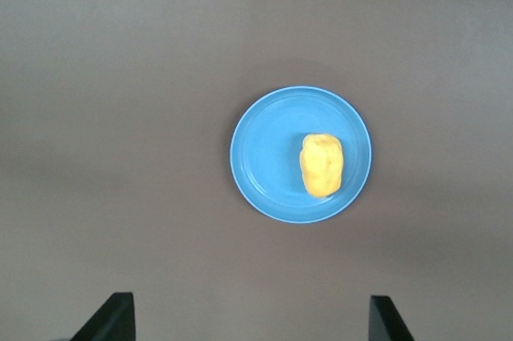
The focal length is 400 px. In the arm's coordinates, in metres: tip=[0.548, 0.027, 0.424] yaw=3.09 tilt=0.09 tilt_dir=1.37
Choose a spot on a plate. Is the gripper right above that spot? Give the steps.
Plate: at (265, 151)
Spot straight below the gripper: (275, 140)
Error right in the picture ≈ -0.014 m
Error up in the picture ≈ -0.016 m
Picture right, in the arm's axes = (cos(yaw), sin(yaw)) = (cos(3.09), sin(3.09)) = (-0.999, 0.052)
Picture up, in the arm's axes = (-sin(yaw), cos(yaw)) = (-0.052, -0.999)
Move = error right × picture right + error up × picture up = -0.014 × (-0.999, 0.052) + (-0.016) × (-0.052, -0.999) = (0.015, 0.015) m
New position = tip + move = (0.548, 0.027) + (0.015, 0.015) = (0.563, 0.042) m
Distance to move = √(0.015² + 0.015²) = 0.021 m
Lined up (within 0.02 m)? 0.021 ≥ 0.02, so no
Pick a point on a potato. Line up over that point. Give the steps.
Potato: at (322, 163)
Spot straight below the gripper: (275, 140)
Error right in the picture ≈ 0.062 m
Error up in the picture ≈ -0.024 m
Picture right, in the arm's axes = (cos(yaw), sin(yaw)) = (cos(3.09), sin(3.09)) = (-0.999, 0.052)
Picture up, in the arm's axes = (-sin(yaw), cos(yaw)) = (-0.052, -0.999)
Move = error right × picture right + error up × picture up = 0.062 × (-0.999, 0.052) + (-0.024) × (-0.052, -0.999) = (-0.061, 0.027) m
New position = tip + move = (0.548, 0.027) + (-0.061, 0.027) = (0.487, 0.054) m
Distance to move = √((-0.061)² + 0.027²) = 0.067 m
Already lined up (within 0.02 m)? 0.067 ≥ 0.02, so no
